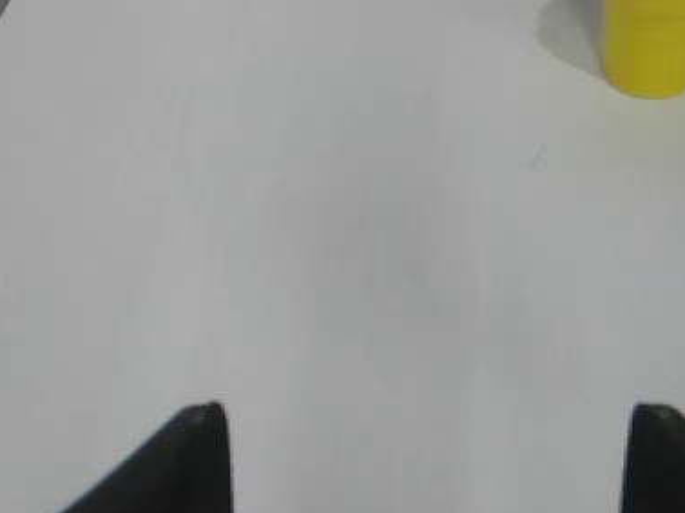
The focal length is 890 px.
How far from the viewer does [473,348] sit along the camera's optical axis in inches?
13.43

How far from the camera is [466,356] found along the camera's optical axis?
34.0 centimetres

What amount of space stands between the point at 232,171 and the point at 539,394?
7.13 inches

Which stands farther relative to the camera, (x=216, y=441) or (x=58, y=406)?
(x=58, y=406)

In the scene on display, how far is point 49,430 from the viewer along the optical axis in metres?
0.34

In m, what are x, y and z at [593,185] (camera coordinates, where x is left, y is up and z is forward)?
(-0.112, 0.031, 0.390)

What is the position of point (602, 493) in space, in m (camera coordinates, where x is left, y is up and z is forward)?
(-0.087, -0.080, 0.298)

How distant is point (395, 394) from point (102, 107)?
0.23 metres

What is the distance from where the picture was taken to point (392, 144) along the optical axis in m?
0.42

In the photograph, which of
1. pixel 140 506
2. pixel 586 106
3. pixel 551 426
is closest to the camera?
pixel 140 506

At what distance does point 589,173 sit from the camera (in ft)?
1.30

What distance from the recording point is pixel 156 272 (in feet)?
1.26

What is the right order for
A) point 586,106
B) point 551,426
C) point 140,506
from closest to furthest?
point 140,506 < point 551,426 < point 586,106

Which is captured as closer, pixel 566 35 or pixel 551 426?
pixel 551 426

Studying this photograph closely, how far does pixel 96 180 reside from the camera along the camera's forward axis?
1.401 ft

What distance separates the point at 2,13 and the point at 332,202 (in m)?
0.29

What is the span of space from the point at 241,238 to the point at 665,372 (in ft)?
0.60

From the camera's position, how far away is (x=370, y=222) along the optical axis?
390mm

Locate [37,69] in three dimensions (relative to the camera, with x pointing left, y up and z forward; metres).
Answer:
(0.163, 0.100, 0.490)

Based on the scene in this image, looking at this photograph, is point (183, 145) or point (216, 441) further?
point (183, 145)

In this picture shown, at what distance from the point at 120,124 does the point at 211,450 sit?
367 millimetres

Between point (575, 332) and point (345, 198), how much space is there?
0.12 metres

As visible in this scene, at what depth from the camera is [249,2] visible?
1.680ft
